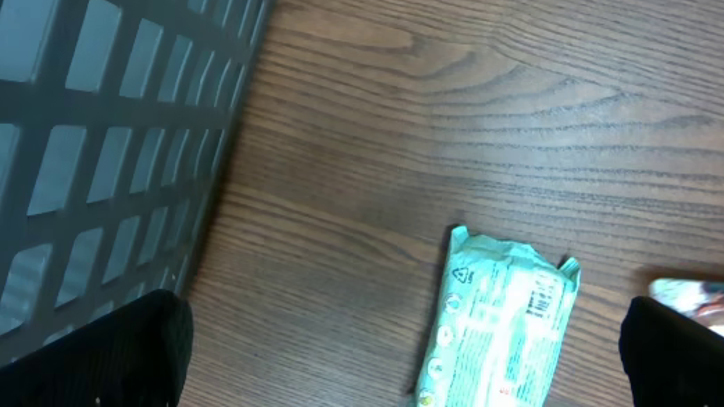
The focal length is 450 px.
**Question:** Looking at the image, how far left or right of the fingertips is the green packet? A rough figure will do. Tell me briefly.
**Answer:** Maybe 62 mm to the right.

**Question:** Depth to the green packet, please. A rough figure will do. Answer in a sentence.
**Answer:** I'd estimate 258 mm.

